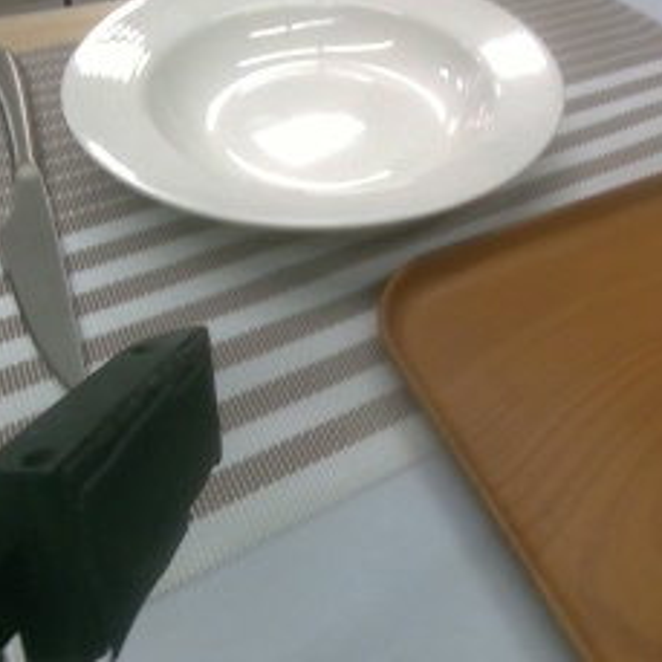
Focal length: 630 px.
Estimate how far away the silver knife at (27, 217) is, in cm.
23.1
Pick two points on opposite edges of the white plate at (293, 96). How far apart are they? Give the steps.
True size: about 20.4 cm
Edges: (62, 98), (562, 98)
Apparent size = 562 - 62 = 500 px
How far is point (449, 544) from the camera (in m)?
0.180
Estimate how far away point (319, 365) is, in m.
0.215
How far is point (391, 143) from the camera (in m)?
0.287
